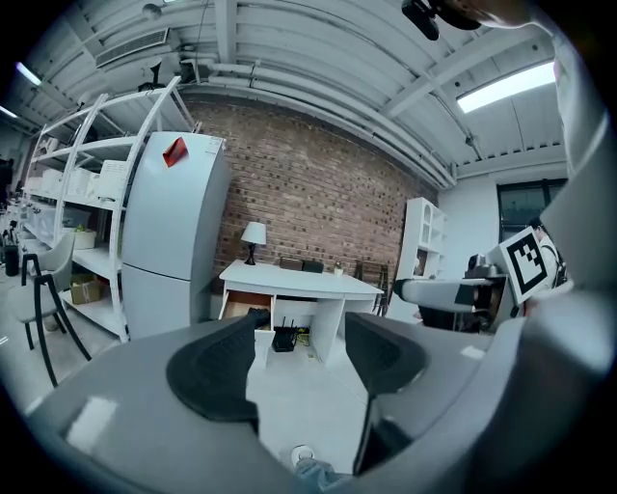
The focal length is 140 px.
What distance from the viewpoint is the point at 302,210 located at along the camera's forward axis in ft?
4.900

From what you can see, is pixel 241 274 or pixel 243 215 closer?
pixel 241 274

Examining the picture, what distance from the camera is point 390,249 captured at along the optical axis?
1922 millimetres

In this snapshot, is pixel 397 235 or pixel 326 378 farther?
pixel 397 235

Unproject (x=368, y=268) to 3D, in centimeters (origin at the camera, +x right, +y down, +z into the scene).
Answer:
(79.0, 30.8, 178.7)

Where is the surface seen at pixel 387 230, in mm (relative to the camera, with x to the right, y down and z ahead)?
(1111, -208, 1884)

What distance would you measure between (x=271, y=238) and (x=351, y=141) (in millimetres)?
1643

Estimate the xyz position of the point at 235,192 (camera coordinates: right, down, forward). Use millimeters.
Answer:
(-693, -507, 1277)

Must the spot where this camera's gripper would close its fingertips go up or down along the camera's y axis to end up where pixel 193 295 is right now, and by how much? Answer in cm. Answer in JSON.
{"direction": "down", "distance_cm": 26.6}

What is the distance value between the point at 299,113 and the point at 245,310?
7.029ft

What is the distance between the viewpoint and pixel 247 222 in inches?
52.25

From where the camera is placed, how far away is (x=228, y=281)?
79.6 centimetres

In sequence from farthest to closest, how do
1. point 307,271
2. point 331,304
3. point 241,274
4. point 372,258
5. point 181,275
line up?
point 372,258
point 307,271
point 331,304
point 241,274
point 181,275

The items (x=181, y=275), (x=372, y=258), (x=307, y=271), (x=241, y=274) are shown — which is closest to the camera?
(x=181, y=275)

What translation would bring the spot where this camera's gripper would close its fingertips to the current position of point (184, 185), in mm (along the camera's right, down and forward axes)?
(-690, -383, 523)

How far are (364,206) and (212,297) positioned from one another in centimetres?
197.3

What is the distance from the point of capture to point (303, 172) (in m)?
1.476

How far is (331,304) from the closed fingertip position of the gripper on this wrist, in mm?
1205

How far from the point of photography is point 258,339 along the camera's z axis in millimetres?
652

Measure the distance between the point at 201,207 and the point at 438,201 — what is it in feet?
12.530

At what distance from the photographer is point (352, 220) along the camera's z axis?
169.1 centimetres

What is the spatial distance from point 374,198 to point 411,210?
65.3 centimetres

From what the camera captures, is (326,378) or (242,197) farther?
(242,197)

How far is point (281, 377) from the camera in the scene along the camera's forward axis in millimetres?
847

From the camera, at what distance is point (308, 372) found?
3.092 feet

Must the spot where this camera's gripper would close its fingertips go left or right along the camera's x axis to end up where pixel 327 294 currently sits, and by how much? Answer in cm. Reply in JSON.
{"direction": "right", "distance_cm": 13.2}

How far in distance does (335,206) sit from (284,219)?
606 mm
